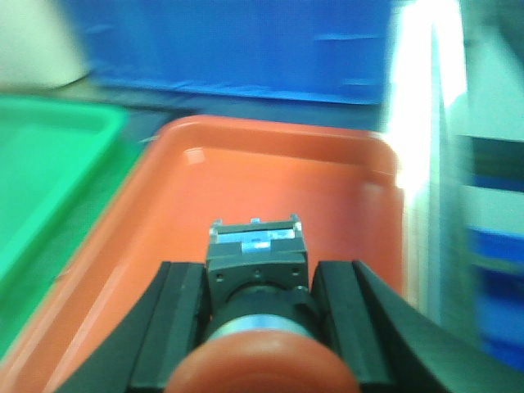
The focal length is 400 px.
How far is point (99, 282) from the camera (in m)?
0.343
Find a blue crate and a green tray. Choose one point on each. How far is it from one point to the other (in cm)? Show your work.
Blue crate: pixel (293, 49), depth ≈ 46.3 cm
Green tray: pixel (66, 160), depth ≈ 47.5 cm
Offset across the image ≈ 29.3 cm
Depth offset = 47.5 − 46.3 = 1.2 cm
Total distance = √(offset across the image² + depth offset²) = √(29.3² + 1.2²) = 29.3 cm
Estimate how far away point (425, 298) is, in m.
0.292
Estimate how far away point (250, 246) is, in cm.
11.8
